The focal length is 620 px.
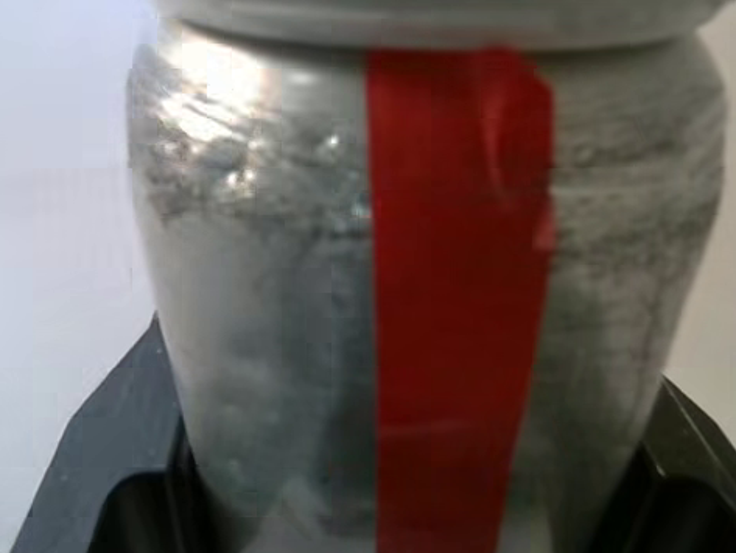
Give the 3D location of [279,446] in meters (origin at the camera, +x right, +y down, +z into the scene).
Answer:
(-0.008, 0.015, 0.056)

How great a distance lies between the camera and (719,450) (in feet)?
0.215

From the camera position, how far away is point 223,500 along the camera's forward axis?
0.063 metres

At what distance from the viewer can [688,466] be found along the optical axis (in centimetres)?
6.3

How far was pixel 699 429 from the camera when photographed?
0.219 feet

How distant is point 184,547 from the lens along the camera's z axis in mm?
64

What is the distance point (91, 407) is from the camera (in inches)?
2.50

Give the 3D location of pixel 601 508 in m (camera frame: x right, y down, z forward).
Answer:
(0.024, 0.024, 0.066)

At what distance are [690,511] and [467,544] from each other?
0.073ft

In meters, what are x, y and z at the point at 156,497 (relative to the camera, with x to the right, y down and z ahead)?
(-0.020, 0.021, 0.059)

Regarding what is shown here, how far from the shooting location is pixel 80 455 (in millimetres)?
60

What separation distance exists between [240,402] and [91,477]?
17 mm

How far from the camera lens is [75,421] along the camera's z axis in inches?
2.45

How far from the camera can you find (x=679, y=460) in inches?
2.50
